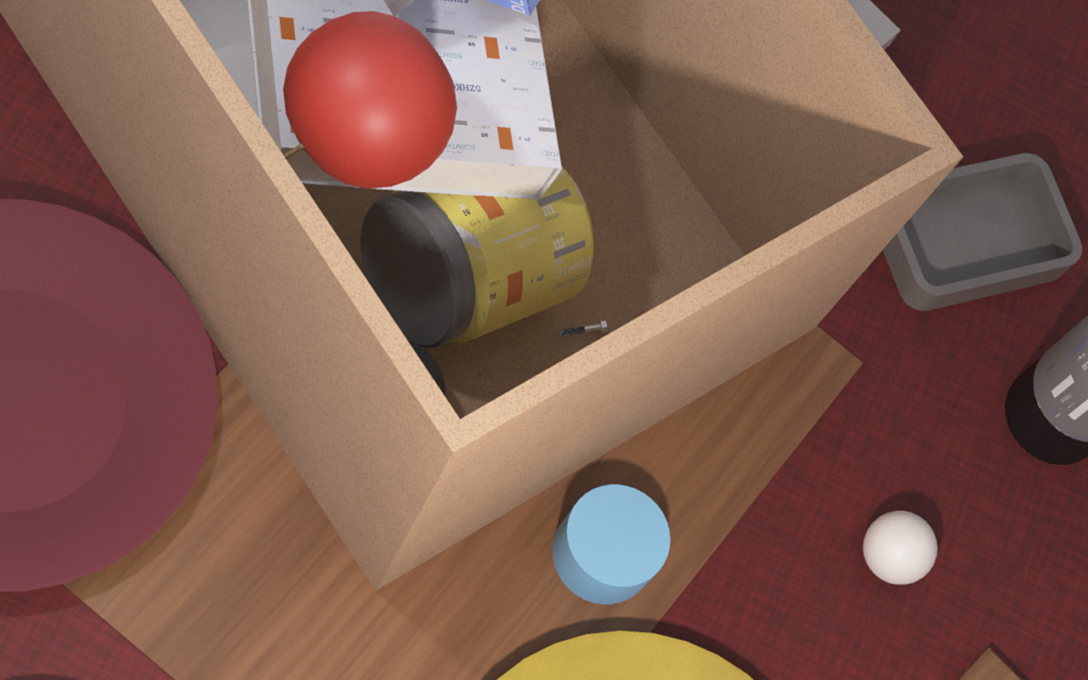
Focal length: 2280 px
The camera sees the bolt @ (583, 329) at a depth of 1255 mm.
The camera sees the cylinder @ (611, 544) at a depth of 1183 mm.
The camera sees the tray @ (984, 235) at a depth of 1343 mm.
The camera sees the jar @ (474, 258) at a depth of 1155 mm.
